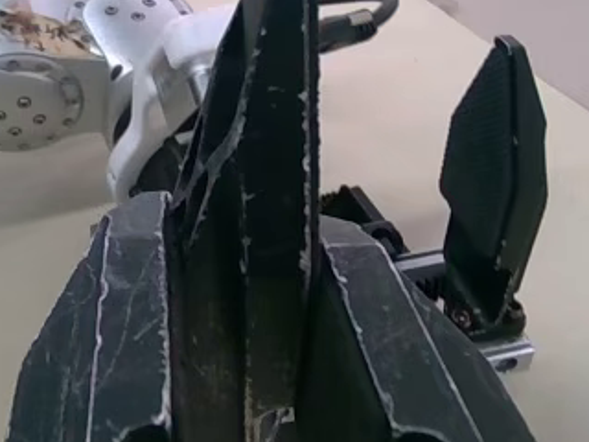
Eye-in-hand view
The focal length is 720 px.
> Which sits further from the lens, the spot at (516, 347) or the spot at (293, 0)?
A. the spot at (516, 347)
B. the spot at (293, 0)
A.
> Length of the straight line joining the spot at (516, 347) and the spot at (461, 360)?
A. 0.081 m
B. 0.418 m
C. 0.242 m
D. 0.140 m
D.
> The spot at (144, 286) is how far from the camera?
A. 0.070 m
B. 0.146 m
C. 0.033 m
A.
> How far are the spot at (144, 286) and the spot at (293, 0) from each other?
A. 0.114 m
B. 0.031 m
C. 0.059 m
B.
